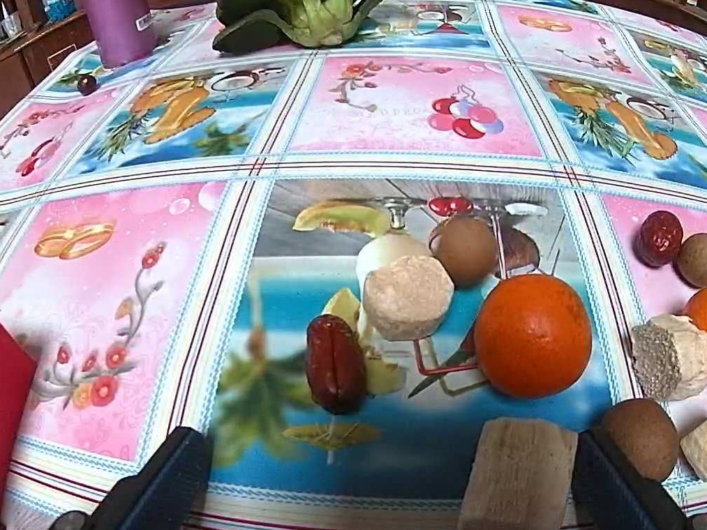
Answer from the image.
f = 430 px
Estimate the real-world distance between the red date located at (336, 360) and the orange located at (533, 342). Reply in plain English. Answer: Roughly 51 mm in a straight line.
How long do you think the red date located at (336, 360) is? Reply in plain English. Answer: Somewhere around 28 mm.
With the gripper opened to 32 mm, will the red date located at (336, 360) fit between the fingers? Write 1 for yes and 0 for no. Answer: 1
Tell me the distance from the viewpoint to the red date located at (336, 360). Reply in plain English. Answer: 113 mm or so.
